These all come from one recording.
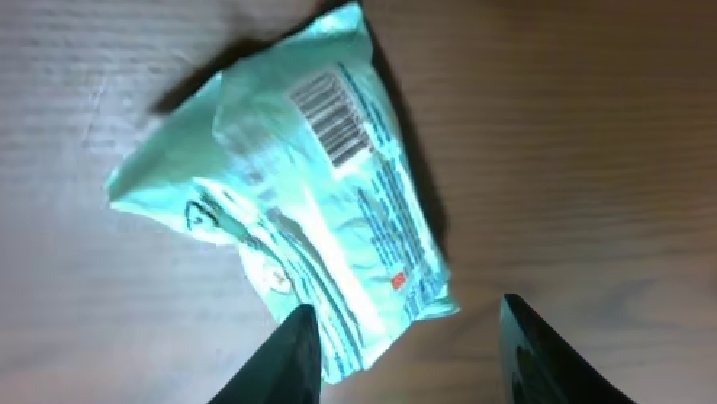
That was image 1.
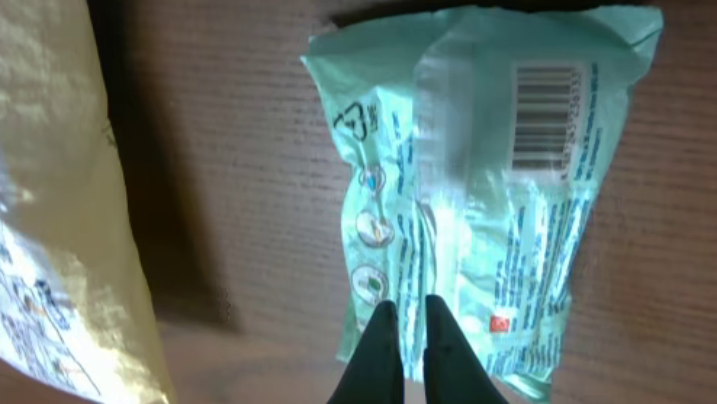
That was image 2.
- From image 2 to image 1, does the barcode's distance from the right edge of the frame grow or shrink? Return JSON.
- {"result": "grow"}
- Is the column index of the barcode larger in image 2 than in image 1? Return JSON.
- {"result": "yes"}
